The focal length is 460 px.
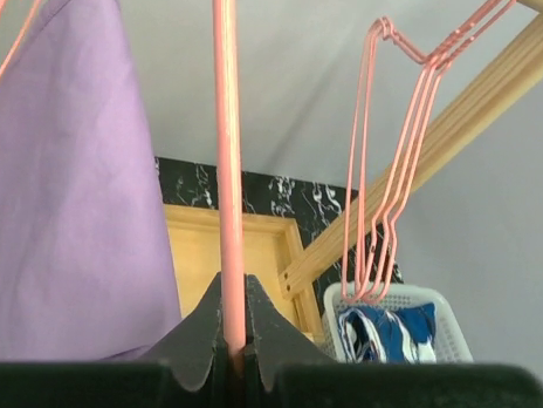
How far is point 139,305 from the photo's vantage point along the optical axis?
0.152 metres

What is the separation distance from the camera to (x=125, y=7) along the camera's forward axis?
612mm

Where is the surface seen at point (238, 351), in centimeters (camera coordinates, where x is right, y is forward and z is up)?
(-0.7, 8.8, -2.9)

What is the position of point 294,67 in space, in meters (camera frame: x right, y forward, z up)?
(0.036, 0.750, 0.219)

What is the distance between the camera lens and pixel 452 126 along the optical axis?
51.1cm

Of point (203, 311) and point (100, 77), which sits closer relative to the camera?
point (203, 311)

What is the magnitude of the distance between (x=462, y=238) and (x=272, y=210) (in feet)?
1.205

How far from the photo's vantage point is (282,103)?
0.809m

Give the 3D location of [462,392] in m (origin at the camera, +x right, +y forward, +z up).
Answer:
(0.014, 0.033, -0.014)

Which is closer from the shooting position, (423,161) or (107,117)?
(107,117)

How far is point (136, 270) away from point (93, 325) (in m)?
0.024

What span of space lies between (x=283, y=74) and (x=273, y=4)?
0.126m

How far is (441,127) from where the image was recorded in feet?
1.717

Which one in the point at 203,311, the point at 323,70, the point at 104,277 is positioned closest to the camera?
the point at 203,311

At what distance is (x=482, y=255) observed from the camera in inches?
33.07

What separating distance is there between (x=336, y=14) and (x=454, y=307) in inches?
22.35

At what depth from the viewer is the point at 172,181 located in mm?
838

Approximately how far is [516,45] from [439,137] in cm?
11.4

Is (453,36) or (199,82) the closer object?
(453,36)

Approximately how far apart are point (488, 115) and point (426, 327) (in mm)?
419

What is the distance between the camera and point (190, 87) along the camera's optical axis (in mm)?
743

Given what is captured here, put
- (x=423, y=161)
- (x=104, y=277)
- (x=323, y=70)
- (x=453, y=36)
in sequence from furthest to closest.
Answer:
1. (x=323, y=70)
2. (x=423, y=161)
3. (x=453, y=36)
4. (x=104, y=277)

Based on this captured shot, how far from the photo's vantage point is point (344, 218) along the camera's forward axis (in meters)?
0.665
